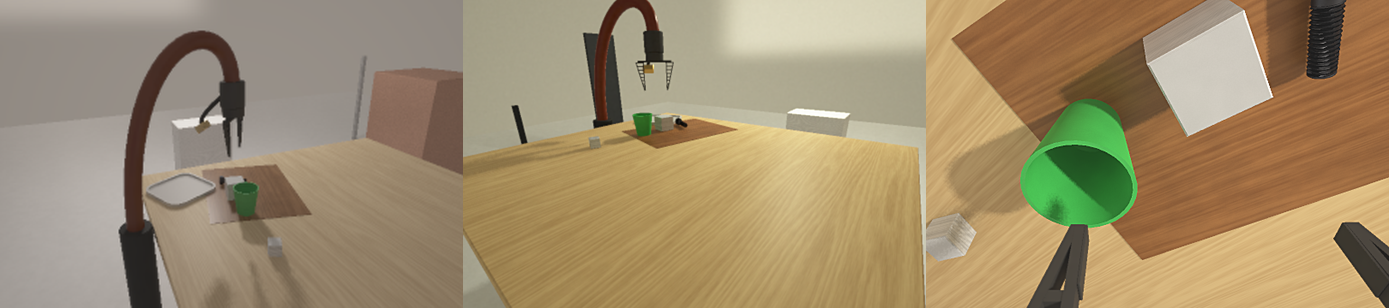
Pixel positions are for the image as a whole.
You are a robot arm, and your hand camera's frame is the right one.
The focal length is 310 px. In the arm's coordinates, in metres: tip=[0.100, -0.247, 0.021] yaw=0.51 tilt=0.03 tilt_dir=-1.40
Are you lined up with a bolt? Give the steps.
Bolt: at (1325, 38)
Where the gripper would land: (1173, 96)
Error right in the picture: about 0.102 m
Error up in the picture: about 0.025 m
Picture right, in the arm's axes = (cos(yaw), sin(yaw)) = (cos(0.51), sin(0.51)) = (0.873, 0.488)
Picture up, in the arm's axes = (-sin(yaw), cos(yaw)) = (-0.488, 0.873)
Move = error right * picture right + error up * picture up = 0.102 * (0.873, 0.488) + 0.025 * (-0.488, 0.873) = (0.077, 0.072) m
Goal = tip + move = (0.100, -0.247) + (0.077, 0.072) = (0.177, -0.175) m
Distance to move = sqrt(0.077^2 + 0.072^2) = 0.105 m
Lined up (within 0.02 m)? 0.105 >= 0.02, so no
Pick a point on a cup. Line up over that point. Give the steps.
Cup: at (1081, 170)
Where the gripper would land: (1173, 96)
Error right in the picture: about -0.068 m
Error up in the picture: about -0.083 m
Picture right, in the arm's axes = (cos(yaw), sin(yaw)) = (cos(0.51), sin(0.51)) = (0.873, 0.488)
Picture up, in the arm's axes = (-sin(yaw), cos(yaw)) = (-0.488, 0.873)
Move = error right * picture right + error up * picture up = -0.068 * (0.873, 0.488) + (-0.083) * (-0.488, 0.873) = (-0.019, -0.106) m
Goal = tip + move = (0.100, -0.247) + (-0.019, -0.106) = (0.081, -0.353) m
Distance to move = sqrt((-0.019)^2 + (-0.106)^2) = 0.108 m
Lined up before the move (within 0.02 m)? 0.108 >= 0.02, so no
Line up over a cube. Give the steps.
Cube: at (947, 237)
Where the gripper would land: (1173, 96)
Error right in the picture: about -0.211 m
Error up in the picture: about -0.168 m
Picture right, in the arm's axes = (cos(yaw), sin(yaw)) = (cos(0.51), sin(0.51)) = (0.873, 0.488)
Picture up, in the arm's axes = (-sin(yaw), cos(yaw)) = (-0.488, 0.873)
Move = error right * picture right + error up * picture up = -0.211 * (0.873, 0.488) + (-0.168) * (-0.488, 0.873) = (-0.102, -0.250) m
Goal = tip + move = (0.100, -0.247) + (-0.102, -0.250) = (-0.002, -0.497) m
Distance to move = sqrt((-0.102)^2 + (-0.250)^2) = 0.270 m
Lined up before the move (within 0.02 m)? 0.270 >= 0.02, so no
